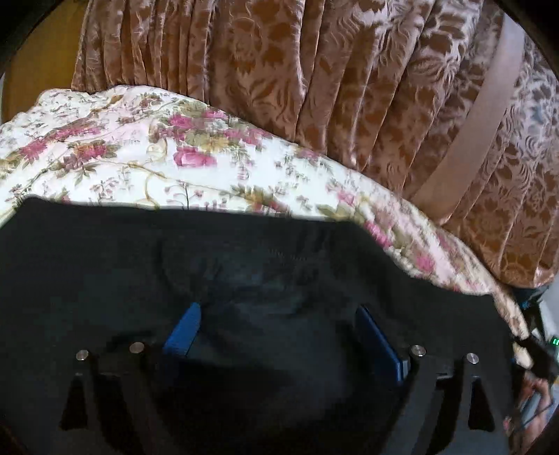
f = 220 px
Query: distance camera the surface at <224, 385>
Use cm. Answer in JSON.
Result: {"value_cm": 8.2}
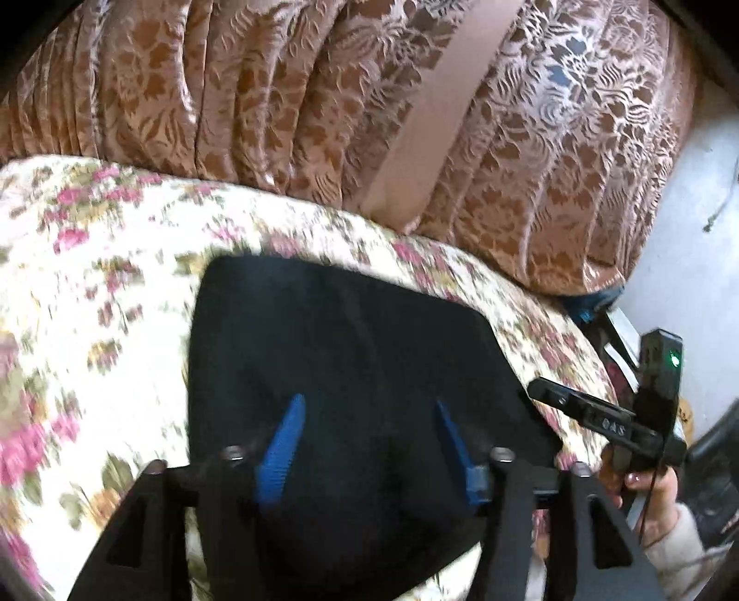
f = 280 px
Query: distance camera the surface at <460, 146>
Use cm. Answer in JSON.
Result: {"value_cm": 46.8}
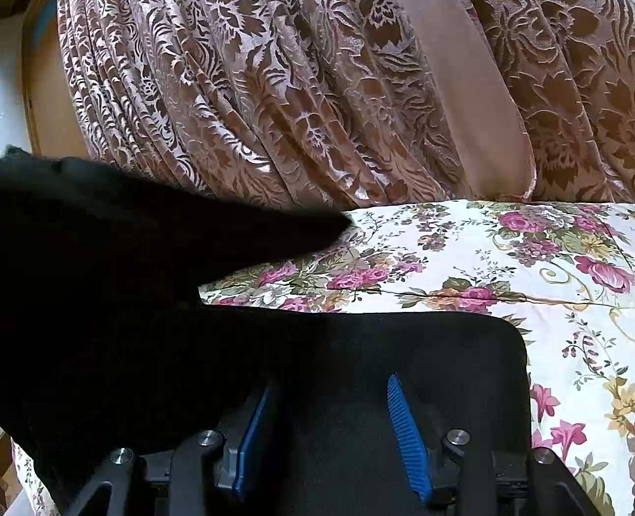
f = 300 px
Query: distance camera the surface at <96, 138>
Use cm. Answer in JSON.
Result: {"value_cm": 69.8}
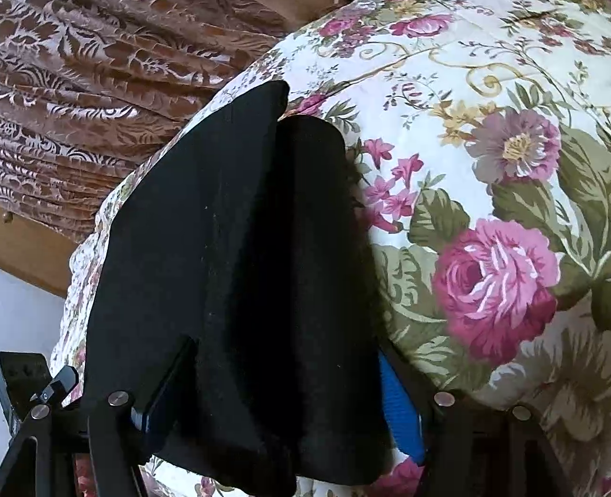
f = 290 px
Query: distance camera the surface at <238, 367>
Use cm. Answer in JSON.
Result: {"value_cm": 9.1}
